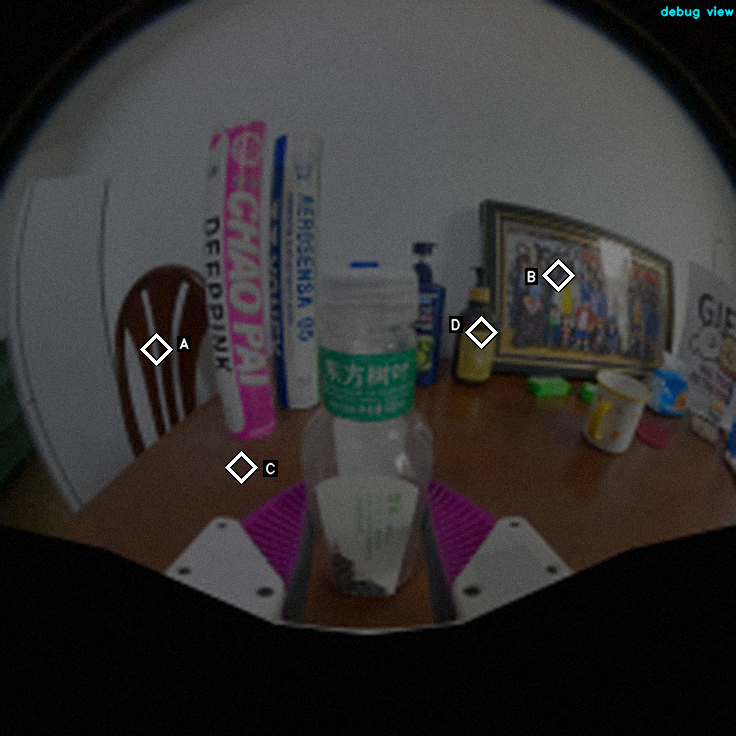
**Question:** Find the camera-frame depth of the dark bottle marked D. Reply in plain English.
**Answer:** 453 millimetres, roughly.

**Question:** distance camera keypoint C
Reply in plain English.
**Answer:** Keypoint C sits about 290 millimetres away.

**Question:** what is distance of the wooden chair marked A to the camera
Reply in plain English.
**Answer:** 637 millimetres, roughly.

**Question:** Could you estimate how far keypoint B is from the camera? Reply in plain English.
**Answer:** The camera is 489 millimetres from keypoint B.

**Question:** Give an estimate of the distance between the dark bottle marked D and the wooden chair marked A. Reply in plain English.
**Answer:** About 769 millimetres apart.

